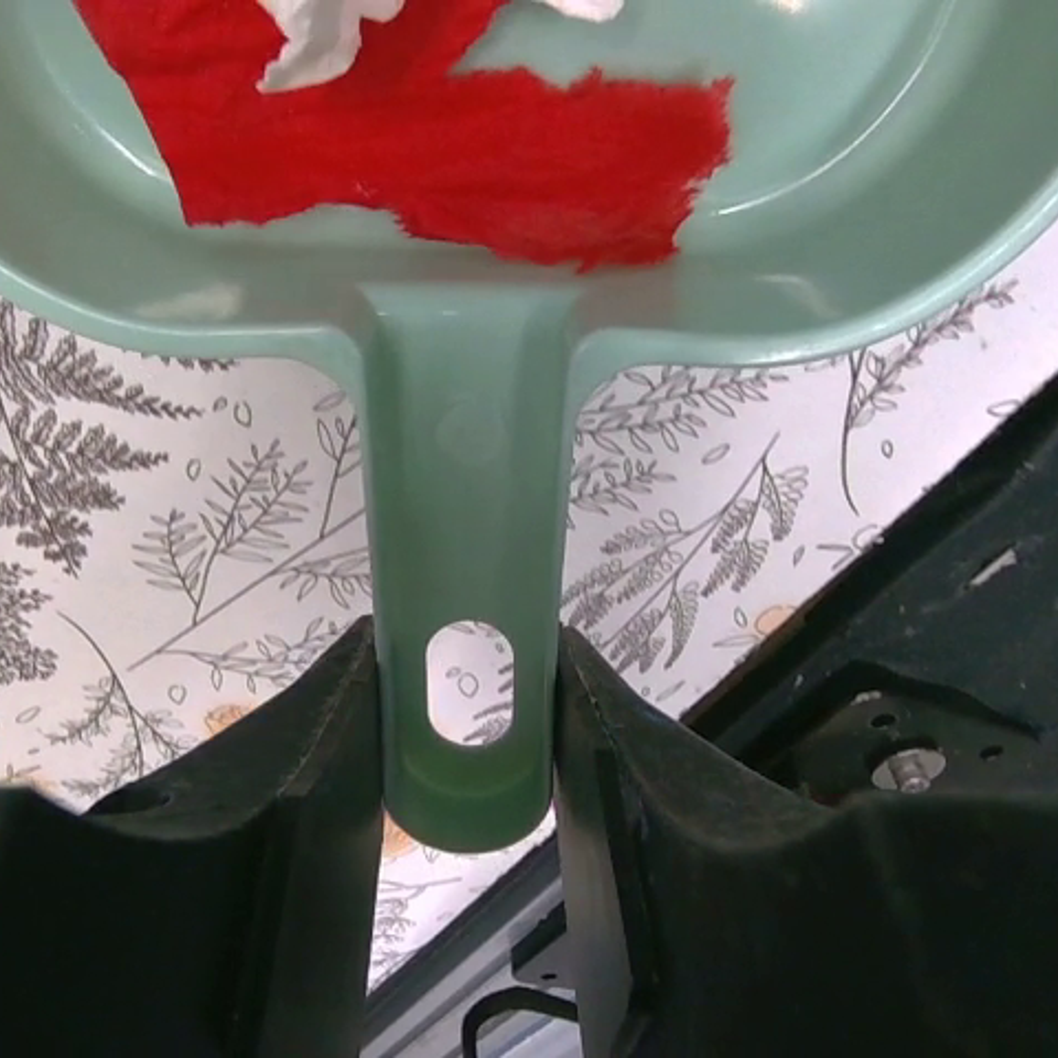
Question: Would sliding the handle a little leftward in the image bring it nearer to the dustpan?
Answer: no

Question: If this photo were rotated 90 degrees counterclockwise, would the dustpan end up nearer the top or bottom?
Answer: top

